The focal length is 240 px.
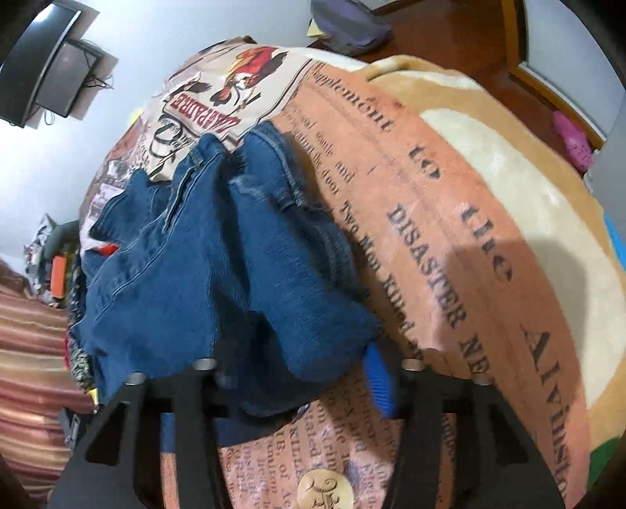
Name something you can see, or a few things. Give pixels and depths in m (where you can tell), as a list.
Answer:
- wall screen (43, 67)
- grey bag (352, 19)
- blanket (450, 254): 0.095 m
- jeans (214, 274)

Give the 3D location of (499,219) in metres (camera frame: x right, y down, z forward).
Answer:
(0.087, -0.018, 0.082)

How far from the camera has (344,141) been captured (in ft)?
0.47

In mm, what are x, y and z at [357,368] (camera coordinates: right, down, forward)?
(27, 58, 117)

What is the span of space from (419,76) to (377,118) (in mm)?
69

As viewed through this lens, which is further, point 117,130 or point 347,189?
point 117,130

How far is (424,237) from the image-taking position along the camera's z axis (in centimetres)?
10.4

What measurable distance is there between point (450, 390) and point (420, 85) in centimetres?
18.3

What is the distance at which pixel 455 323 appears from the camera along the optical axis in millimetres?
89

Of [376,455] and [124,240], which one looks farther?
[124,240]

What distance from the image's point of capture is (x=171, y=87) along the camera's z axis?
14.78 inches

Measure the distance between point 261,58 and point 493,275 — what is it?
0.47m

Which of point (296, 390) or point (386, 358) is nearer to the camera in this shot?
point (386, 358)

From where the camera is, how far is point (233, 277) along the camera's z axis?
12.5cm

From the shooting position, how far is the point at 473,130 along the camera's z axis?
9.6 cm

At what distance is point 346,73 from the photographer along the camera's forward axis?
0.16 m

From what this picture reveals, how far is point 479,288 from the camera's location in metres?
0.08
